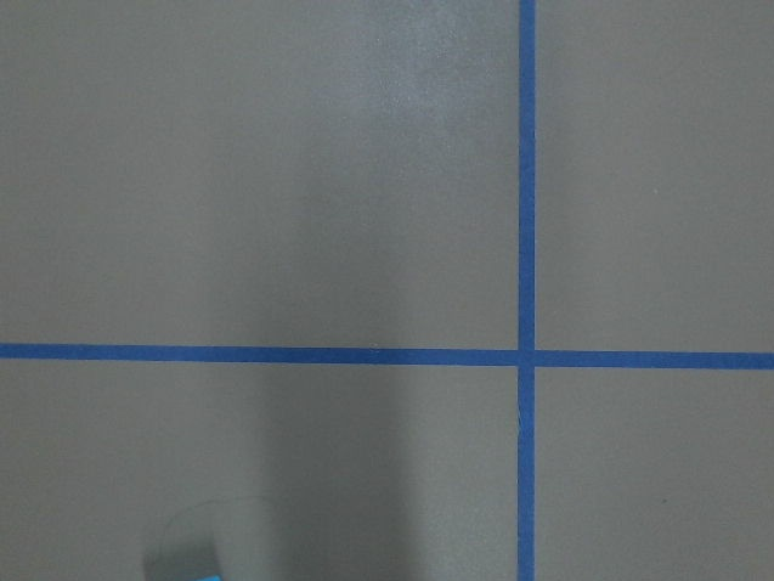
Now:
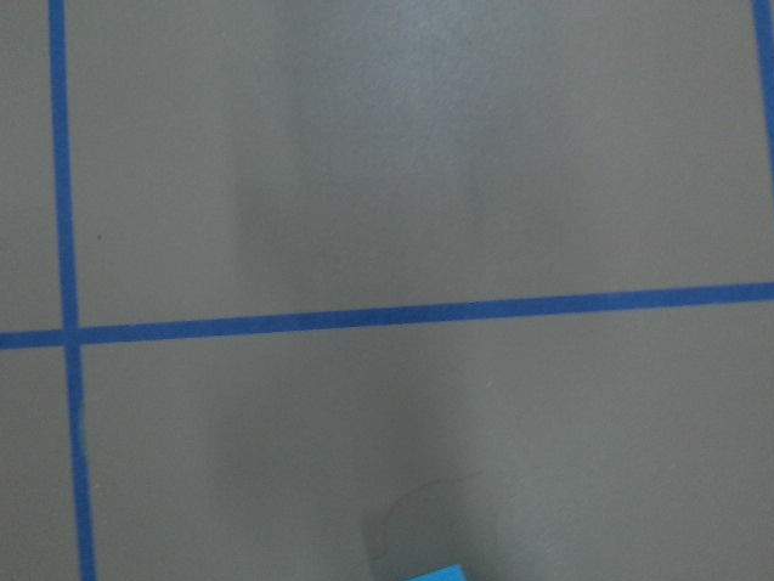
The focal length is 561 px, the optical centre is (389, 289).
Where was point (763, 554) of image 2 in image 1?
out of view
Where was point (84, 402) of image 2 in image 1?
out of view
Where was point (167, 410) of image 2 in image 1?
out of view
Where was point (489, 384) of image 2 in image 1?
[258, 423]
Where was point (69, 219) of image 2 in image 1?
out of view
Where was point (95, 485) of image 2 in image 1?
out of view
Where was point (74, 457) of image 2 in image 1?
out of view
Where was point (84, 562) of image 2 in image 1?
out of view
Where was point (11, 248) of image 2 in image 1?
out of view
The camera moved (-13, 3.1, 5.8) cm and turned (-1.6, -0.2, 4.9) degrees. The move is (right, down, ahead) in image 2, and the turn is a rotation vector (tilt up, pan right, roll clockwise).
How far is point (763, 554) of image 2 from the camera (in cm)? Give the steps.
In image 1: out of view, so can't triangulate
Depth by eye ≈ 29.2 cm
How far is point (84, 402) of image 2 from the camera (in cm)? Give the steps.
In image 1: out of view, so can't triangulate
Depth by eye ≈ 32.9 cm
